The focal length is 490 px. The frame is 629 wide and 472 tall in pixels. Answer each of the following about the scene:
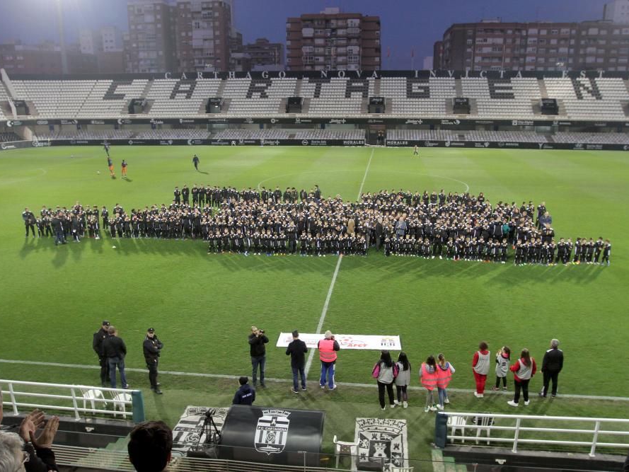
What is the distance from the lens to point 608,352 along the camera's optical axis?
1272 centimetres

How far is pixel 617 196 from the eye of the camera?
3268 centimetres

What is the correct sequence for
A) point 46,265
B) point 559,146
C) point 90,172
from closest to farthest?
point 46,265 < point 90,172 < point 559,146

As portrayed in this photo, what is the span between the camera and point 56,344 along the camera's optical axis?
535 inches

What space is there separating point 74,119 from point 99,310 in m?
64.7

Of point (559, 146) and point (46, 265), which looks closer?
point (46, 265)

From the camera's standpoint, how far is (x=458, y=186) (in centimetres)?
3613

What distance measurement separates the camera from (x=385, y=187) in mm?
35291

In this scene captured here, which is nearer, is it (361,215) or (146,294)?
(146,294)

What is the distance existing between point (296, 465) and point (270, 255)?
1435cm

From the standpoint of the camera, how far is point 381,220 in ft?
72.9

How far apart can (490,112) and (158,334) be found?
63135mm

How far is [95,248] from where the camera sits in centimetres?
2274

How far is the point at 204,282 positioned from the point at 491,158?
42594 millimetres

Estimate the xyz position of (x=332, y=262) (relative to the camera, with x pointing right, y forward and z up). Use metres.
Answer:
(0.78, 20.38, -1.10)

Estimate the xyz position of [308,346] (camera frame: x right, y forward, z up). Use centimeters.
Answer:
(-15, 1337, -304)

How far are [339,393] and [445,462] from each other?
12.8 feet

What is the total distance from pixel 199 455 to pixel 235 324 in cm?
687

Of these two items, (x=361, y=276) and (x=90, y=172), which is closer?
(x=361, y=276)

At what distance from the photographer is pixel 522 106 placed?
6727 cm

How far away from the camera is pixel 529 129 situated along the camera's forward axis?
65.5m

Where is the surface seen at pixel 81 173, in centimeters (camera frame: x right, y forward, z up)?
(-2067, 4345, 553)

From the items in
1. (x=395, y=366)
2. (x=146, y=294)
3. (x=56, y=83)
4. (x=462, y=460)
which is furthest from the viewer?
(x=56, y=83)
